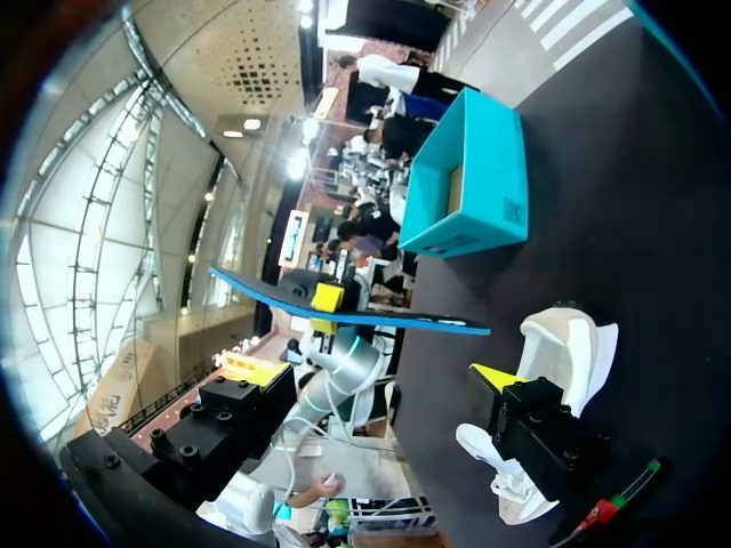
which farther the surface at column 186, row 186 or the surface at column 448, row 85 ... The surface at column 186, row 186
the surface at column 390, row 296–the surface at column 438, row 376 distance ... 2.30 m
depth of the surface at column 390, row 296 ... 2.88 m
